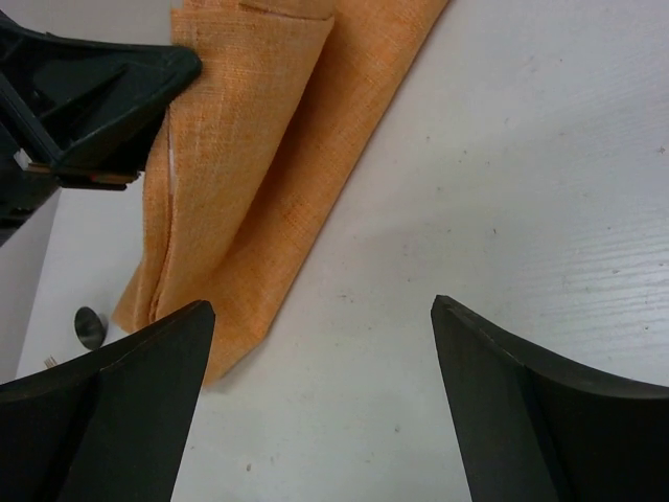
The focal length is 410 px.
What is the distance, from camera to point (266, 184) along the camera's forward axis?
0.332 meters

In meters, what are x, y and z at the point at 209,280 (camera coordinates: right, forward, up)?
(-0.097, 0.317, -0.021)

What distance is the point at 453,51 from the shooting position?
11.48 inches

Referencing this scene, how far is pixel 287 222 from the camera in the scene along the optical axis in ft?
1.067

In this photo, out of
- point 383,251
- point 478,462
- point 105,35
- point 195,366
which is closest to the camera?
point 478,462

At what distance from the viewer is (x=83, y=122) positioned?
7.93 inches

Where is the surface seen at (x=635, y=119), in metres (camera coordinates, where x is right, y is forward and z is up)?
(0.155, 0.211, 0.069)

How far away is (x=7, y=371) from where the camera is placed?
66.9cm

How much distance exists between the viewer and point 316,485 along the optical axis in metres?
0.264

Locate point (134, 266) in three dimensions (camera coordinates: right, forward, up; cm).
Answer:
(-24.1, 48.9, -1.4)

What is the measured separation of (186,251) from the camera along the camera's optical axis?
0.254 meters

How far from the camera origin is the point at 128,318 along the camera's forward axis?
409mm

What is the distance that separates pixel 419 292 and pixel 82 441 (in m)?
0.208

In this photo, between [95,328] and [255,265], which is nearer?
[255,265]

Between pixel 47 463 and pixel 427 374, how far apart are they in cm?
20.5

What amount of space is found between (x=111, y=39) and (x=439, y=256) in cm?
55.3

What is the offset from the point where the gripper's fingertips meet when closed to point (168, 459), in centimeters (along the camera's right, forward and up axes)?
(-4.0, -3.8, -3.6)

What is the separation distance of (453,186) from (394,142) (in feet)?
0.205

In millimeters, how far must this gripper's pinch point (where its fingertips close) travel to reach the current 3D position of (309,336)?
157

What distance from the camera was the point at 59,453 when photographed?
68 millimetres

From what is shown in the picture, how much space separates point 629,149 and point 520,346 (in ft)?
0.569

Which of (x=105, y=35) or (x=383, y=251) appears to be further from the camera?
(x=105, y=35)

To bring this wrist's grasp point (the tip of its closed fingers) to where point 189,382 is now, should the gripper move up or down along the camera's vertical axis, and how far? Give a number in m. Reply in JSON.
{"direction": "down", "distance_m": 0.020}

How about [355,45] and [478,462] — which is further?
[355,45]

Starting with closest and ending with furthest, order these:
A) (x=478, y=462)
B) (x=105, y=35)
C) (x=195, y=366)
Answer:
(x=478, y=462)
(x=195, y=366)
(x=105, y=35)

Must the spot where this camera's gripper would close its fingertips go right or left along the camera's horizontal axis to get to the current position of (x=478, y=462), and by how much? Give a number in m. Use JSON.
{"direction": "right", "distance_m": 0.042}

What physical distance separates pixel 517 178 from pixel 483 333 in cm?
16.4
